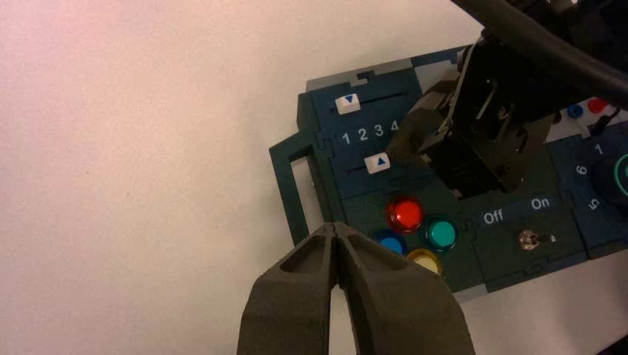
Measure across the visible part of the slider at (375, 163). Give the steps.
Real size: about 2.1 cm
Opposite edges: (366, 166), (389, 159)
Apparent size = sqrt((389 - 366)^2 + (166 - 159)^2) = 24 px
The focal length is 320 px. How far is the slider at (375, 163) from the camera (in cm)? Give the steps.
Depth = focal length * real size / apparent size = 320 * 2.1 / 24 = 28.0 cm
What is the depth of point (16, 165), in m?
0.34
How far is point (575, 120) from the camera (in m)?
0.30
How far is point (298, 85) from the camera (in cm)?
37.4
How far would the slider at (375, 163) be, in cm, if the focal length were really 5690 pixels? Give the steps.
Depth = focal length * real size / apparent size = 5690 * 2.1 / 24 = 497.9 cm
